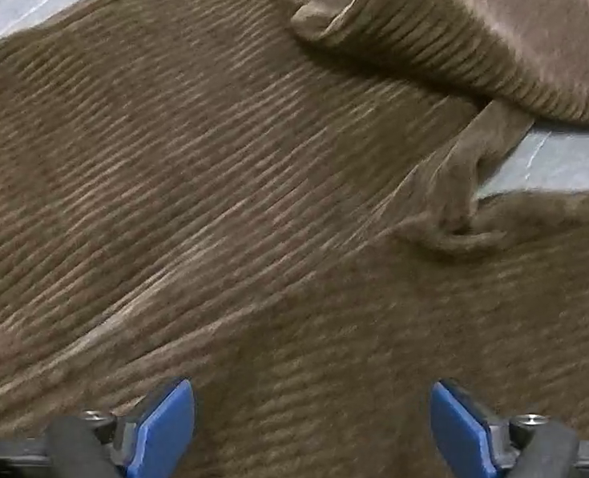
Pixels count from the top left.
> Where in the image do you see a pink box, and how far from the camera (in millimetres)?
Pink box not visible
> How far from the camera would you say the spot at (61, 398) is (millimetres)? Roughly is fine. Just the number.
226
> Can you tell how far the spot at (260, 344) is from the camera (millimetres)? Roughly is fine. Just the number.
240
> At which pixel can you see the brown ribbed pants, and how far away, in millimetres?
(190, 190), 278 millimetres
